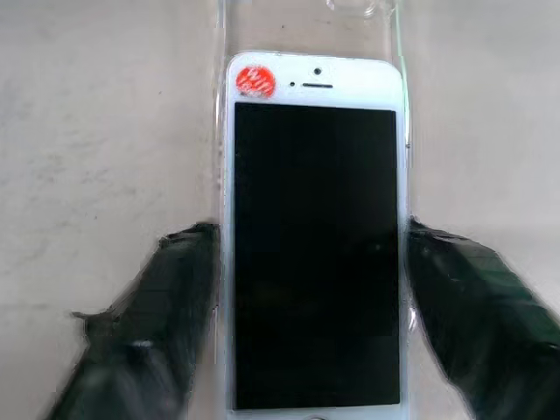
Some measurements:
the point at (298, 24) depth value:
11 centimetres
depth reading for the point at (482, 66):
11 centimetres
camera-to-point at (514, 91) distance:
11 centimetres
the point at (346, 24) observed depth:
11 centimetres
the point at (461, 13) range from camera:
11 centimetres
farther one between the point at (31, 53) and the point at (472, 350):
the point at (31, 53)
